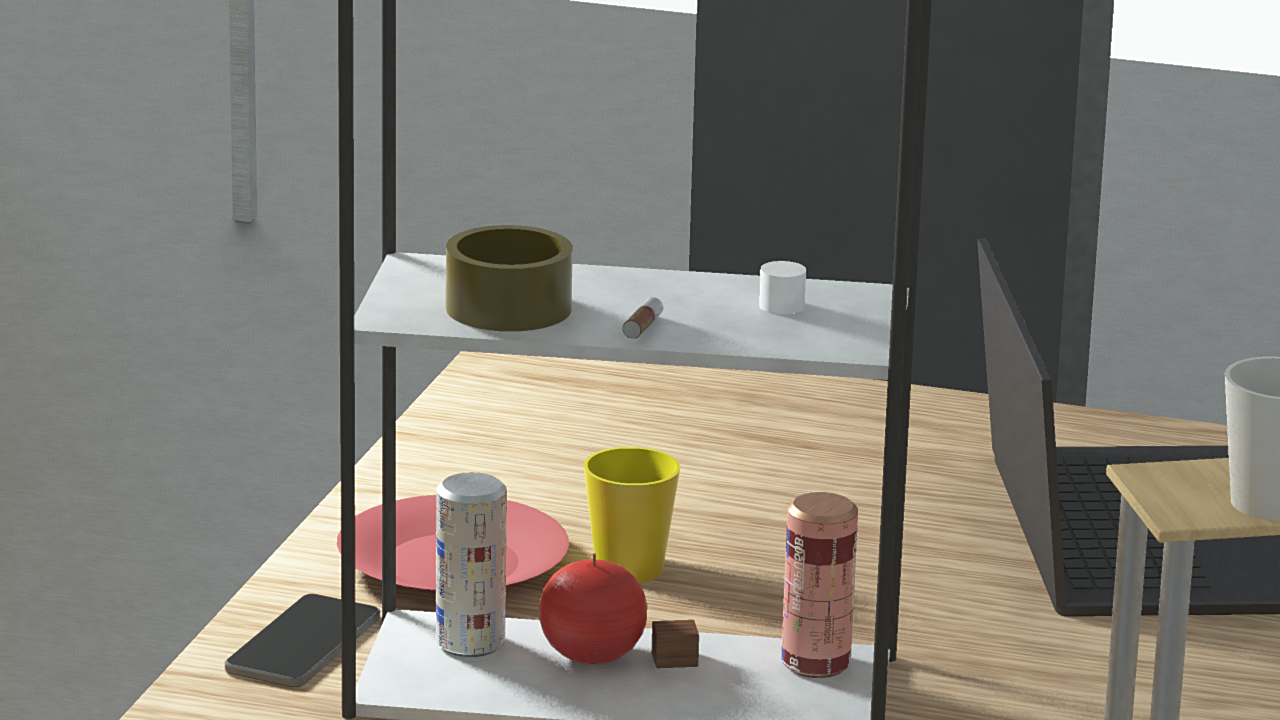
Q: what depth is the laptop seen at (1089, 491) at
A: Looking through the camera, the laptop seen at (1089, 491) is about 3.25m away.
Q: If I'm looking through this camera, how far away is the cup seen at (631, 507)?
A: The scene depth at the cup seen at (631, 507) is 3.05m.
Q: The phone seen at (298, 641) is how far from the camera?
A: The camera is separated from the phone seen at (298, 641) by 2.96m.
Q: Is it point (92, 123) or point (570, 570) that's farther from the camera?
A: Looking at point (92, 123) and point (570, 570), the one further back is point (92, 123).
